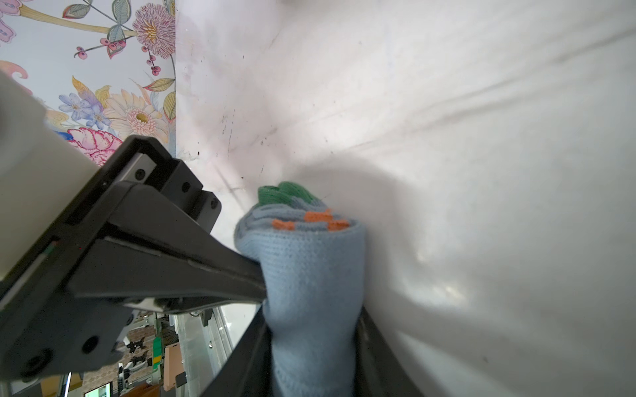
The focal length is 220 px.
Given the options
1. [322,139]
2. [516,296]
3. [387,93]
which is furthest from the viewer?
[322,139]

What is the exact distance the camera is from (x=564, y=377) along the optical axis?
0.162 feet

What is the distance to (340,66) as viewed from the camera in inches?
3.63

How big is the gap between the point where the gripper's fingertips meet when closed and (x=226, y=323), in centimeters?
22.5

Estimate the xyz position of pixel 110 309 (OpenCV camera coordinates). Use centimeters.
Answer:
(-9.3, 5.3, 10.3)

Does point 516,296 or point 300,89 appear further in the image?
point 300,89

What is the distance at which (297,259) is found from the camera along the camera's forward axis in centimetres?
7.2

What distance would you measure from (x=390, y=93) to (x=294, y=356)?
0.087m

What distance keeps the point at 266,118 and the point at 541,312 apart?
0.487ft

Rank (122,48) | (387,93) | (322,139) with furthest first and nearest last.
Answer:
(122,48) > (322,139) > (387,93)

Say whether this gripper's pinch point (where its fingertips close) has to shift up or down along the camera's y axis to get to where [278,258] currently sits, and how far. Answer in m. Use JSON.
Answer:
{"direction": "up", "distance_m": 0.028}

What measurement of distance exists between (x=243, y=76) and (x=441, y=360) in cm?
19.8

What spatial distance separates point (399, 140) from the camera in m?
0.074

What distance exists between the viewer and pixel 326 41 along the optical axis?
9.8 centimetres

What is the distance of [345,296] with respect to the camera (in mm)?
75

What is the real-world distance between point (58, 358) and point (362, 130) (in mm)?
142

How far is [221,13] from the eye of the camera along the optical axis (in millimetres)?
217

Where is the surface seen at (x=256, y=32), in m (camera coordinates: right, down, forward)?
(-0.037, -0.102, 0.156)

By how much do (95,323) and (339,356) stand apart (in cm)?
10.6

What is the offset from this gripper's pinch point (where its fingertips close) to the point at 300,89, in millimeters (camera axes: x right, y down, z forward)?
(-3, -99, 22)

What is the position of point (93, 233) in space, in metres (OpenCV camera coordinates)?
(-0.087, 0.017, 0.090)

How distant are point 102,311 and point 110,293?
0.092 ft

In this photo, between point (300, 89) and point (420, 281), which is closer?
point (420, 281)

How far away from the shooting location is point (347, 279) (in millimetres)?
75

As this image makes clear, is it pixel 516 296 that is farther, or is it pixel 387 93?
pixel 387 93

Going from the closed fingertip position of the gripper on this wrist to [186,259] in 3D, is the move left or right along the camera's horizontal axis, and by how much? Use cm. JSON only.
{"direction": "left", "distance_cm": 5.0}

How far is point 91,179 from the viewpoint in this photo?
10.7cm
